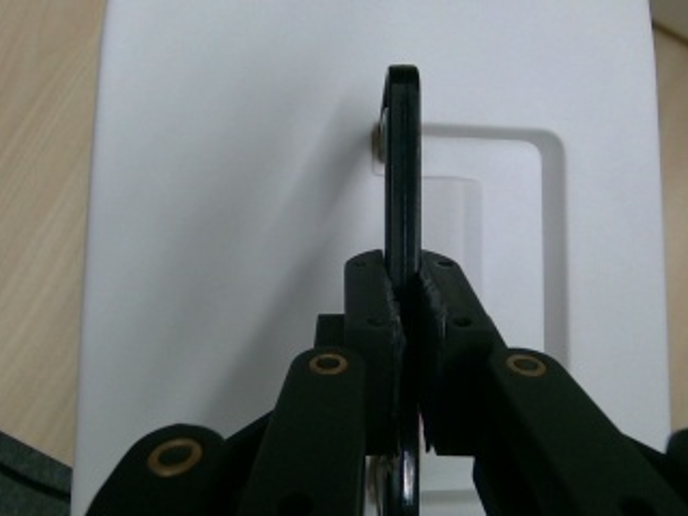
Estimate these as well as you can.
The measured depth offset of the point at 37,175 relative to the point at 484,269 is 5.3 cm.
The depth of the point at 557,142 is 17.2 cm.
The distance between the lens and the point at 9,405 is 21.4 cm.
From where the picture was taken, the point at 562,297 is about 16.9 cm away.
